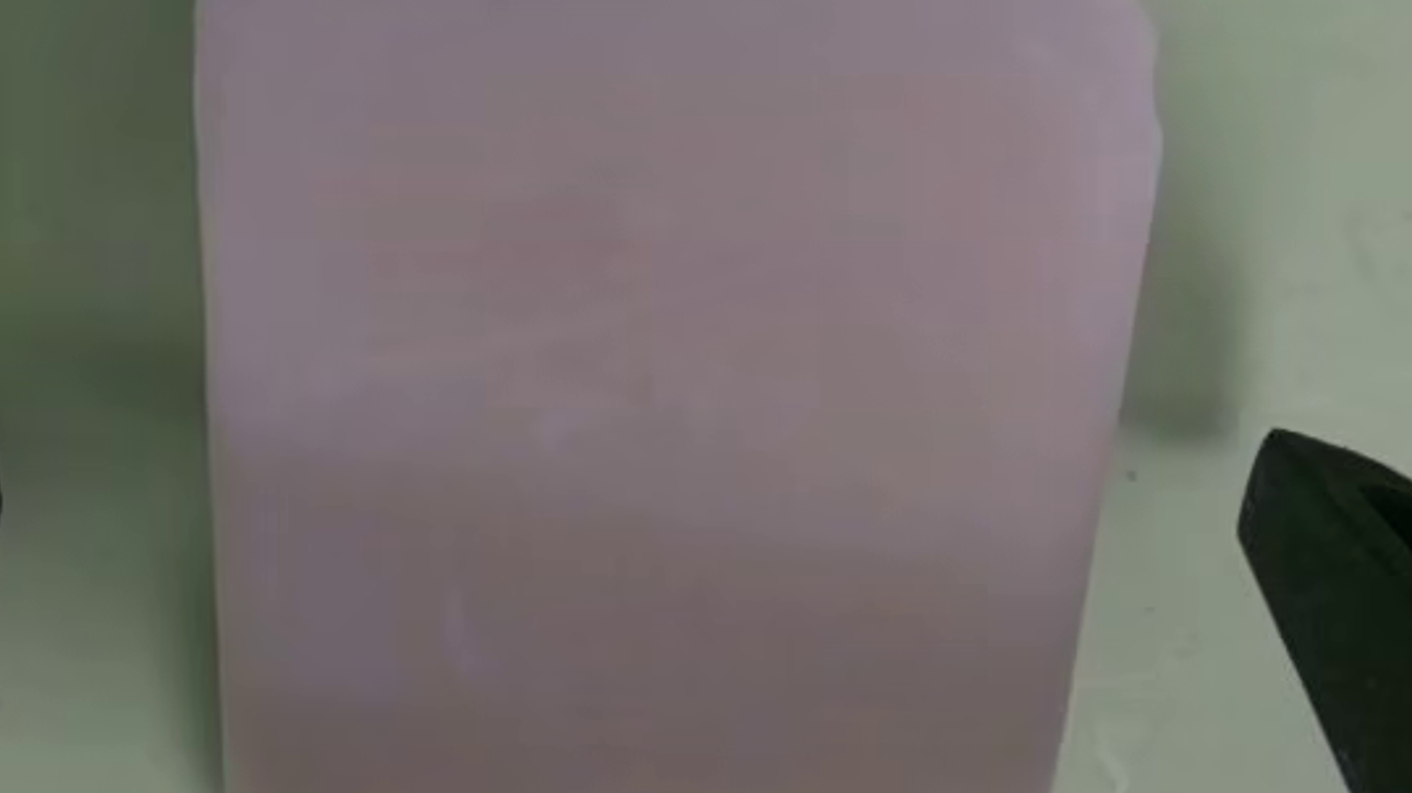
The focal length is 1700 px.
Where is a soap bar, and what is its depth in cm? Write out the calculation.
Position in the image: (677, 163)
Edge pixels: (213, 490), (1101, 490)
Span in the image = 1101 - 213 = 888 px
Physical span ≈ 5.8 cm
Distance = focal length * physical span / span in the image = 1700 * 5.8 / 888 = 11.1 cm
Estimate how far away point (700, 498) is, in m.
0.11
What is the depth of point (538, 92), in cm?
10.0
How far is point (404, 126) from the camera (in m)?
0.10
